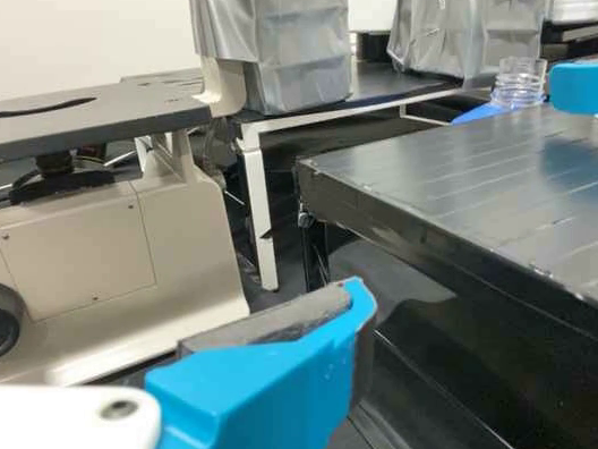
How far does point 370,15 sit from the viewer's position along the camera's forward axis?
66.3 centimetres

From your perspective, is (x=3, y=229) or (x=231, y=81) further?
(x=231, y=81)

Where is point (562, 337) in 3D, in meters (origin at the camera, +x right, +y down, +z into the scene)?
(0.076, 0.033, 0.143)

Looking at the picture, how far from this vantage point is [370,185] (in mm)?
229

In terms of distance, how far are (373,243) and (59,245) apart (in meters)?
0.226

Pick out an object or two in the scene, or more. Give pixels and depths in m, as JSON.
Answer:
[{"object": "bottle", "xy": [519, 79], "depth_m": 0.351}]

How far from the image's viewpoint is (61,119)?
31.9cm

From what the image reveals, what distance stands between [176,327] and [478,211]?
0.904 feet

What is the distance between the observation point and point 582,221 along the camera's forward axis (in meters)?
0.175

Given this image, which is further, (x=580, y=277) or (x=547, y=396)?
(x=547, y=396)

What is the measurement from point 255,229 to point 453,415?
0.705 feet

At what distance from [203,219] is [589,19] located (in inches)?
16.92

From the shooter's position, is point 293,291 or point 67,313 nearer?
point 67,313

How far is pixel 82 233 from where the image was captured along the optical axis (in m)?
0.343

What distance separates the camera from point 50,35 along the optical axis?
85.1cm

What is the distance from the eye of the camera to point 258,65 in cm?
37.4

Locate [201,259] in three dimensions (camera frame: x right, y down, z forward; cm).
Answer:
(-7.7, 2.7, 38.7)

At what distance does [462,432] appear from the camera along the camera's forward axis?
10.51 inches
